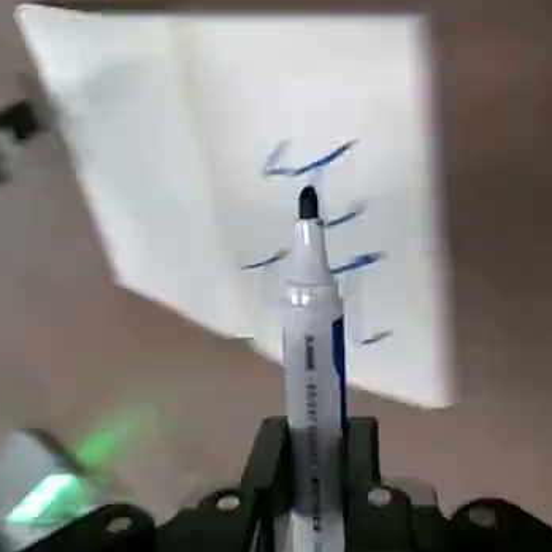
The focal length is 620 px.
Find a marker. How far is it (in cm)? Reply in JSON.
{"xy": [314, 327], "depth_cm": 13.2}
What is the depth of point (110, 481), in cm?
81.6
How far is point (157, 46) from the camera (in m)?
0.316
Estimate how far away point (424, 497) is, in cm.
31.6
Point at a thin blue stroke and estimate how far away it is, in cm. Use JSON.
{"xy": [272, 168], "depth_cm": 31.3}
